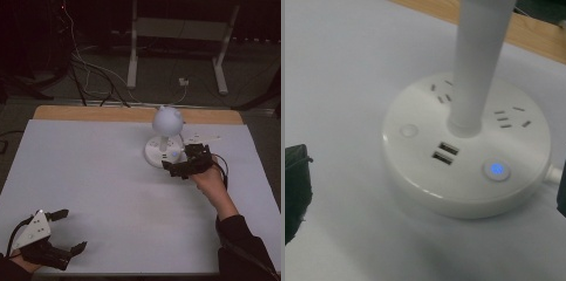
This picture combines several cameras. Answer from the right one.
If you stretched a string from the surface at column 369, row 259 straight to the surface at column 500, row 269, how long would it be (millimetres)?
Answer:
80 mm.
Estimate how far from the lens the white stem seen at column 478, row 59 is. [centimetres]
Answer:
12.5 cm.
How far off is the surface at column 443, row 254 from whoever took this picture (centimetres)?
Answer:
15.9 cm.
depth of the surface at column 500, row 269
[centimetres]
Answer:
15.5 cm.
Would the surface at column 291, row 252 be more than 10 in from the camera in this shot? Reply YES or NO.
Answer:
NO.
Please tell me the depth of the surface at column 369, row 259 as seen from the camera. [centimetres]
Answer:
15.7 cm.
